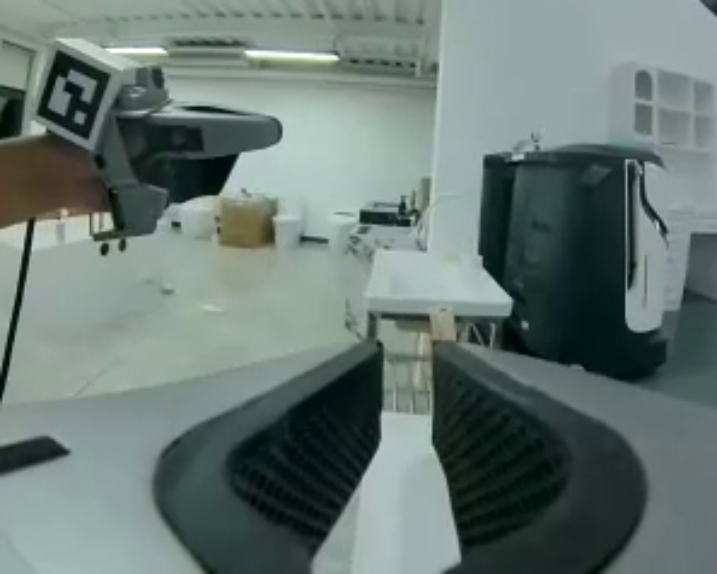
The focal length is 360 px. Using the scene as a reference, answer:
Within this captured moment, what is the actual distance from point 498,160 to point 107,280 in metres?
2.937

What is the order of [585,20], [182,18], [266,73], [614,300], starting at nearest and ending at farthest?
[614,300] → [585,20] → [182,18] → [266,73]

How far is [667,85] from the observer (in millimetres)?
2008

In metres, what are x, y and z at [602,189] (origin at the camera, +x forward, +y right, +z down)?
(1.258, 0.995, -0.345)

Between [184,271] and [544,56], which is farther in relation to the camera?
[184,271]

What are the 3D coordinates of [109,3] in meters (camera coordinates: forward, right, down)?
(3.024, -3.094, -2.981)

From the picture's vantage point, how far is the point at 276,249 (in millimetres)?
5164

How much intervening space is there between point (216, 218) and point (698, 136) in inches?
232.78

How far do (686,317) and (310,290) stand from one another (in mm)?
3194

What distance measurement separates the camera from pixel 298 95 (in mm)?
4923

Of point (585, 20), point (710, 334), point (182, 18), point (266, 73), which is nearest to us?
point (710, 334)

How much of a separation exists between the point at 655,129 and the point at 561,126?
31.89 inches

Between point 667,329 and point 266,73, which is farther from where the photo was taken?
point 266,73

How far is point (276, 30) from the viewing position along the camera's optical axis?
3484 millimetres

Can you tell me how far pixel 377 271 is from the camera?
151.8cm

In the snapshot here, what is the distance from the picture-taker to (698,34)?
6.382ft

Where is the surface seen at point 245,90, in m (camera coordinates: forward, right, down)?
(4.953, -1.837, -2.880)

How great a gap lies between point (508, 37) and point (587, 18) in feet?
2.627

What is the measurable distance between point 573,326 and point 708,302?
6.973ft

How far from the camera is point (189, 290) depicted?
3.384 m

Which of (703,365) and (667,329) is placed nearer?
(703,365)

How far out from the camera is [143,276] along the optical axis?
3.099 metres

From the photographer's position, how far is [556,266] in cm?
141.9
